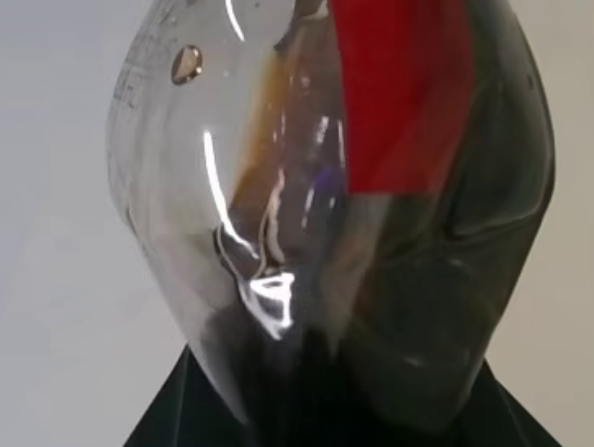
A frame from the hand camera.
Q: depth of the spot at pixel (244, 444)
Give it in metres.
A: 0.064
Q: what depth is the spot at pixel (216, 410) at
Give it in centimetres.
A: 6.7
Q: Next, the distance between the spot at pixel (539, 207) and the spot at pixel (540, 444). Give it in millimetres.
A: 25
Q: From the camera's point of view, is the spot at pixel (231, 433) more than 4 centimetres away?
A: Yep
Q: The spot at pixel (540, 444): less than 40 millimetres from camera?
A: Nope
